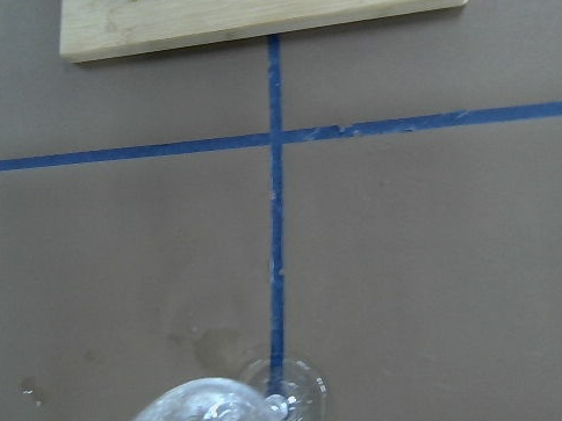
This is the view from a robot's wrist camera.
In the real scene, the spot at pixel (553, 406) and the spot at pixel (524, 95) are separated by 20.7 cm, point to point.
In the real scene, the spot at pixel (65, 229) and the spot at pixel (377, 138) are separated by 27.2 cm, point to point.
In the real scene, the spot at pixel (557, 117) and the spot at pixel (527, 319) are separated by 13.6 cm, point to point.
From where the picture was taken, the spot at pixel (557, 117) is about 37.4 cm away.
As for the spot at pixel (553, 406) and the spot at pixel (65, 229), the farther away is the spot at pixel (65, 229).
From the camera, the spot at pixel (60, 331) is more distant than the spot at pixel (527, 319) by 8.3 cm.
